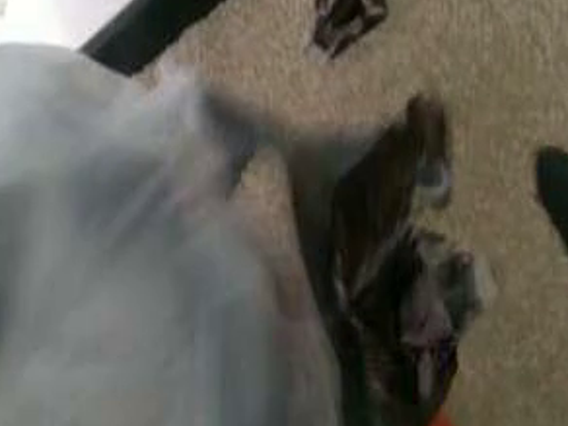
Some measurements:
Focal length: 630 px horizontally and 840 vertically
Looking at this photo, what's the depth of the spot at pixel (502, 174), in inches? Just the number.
14.5
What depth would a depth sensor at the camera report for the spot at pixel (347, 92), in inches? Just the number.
17.0
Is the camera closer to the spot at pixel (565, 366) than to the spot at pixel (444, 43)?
yes
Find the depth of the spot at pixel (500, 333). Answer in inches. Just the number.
13.9
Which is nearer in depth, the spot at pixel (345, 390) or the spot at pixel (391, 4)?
spot at pixel (345, 390)
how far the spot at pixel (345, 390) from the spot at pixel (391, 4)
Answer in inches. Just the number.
13.5
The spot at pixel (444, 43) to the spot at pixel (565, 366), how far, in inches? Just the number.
6.2
